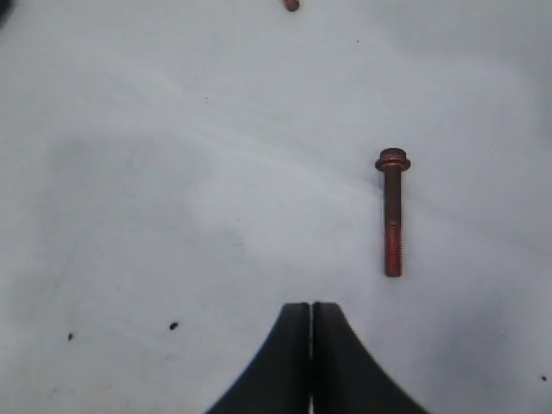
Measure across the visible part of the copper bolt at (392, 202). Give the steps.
Actual size ~ 7.8 cm
Endpoints: (392, 148), (392, 277)
Size in pixels = 277 - 148 = 129 px
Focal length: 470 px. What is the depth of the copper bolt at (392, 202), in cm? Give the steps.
Distance from the camera = focal length * actual size / size in pixels = 470 * 7.8 / 129 = 28.4 cm
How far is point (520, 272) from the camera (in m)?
0.279
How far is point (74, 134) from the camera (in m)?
0.291
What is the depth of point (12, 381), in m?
0.238
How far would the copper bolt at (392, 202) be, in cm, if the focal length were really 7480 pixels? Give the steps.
Distance from the camera = focal length * actual size / size in pixels = 7480 * 7.8 / 129 = 452.3 cm
